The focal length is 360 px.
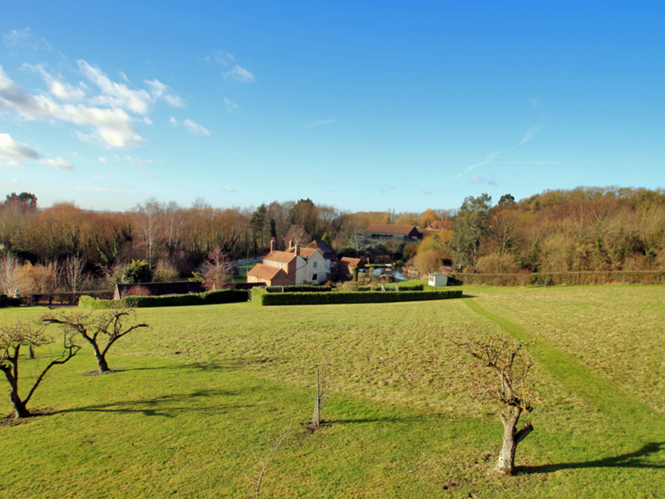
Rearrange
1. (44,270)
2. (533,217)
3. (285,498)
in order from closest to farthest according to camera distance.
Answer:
1. (285,498)
2. (44,270)
3. (533,217)

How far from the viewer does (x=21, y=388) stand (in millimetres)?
10234

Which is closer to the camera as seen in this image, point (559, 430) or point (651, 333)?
point (559, 430)

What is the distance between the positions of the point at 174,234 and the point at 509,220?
2127 inches

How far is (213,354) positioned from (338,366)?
5.15 m

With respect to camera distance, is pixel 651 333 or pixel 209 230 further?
pixel 209 230

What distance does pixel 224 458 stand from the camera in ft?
22.5

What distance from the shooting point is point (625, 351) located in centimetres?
1331

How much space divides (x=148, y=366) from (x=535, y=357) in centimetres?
1406

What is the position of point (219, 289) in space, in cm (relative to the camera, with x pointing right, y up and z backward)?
(-1037, -371, -3297)

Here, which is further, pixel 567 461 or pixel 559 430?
pixel 559 430

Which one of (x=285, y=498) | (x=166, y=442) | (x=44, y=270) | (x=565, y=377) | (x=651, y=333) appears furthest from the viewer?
(x=44, y=270)

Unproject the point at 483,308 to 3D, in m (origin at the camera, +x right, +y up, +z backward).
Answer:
(10.65, -4.20, -25.30)

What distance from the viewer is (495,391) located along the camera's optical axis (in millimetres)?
6309

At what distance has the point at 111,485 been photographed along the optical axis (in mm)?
6070

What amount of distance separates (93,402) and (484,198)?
162ft

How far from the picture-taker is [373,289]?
116ft

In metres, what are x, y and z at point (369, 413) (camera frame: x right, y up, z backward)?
(0.92, -4.10, -8.95)

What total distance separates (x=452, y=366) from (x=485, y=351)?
20.6 ft

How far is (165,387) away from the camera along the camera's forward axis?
34.4 feet

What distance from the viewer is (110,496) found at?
227 inches

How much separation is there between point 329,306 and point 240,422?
20493 mm

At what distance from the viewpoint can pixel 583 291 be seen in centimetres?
3031
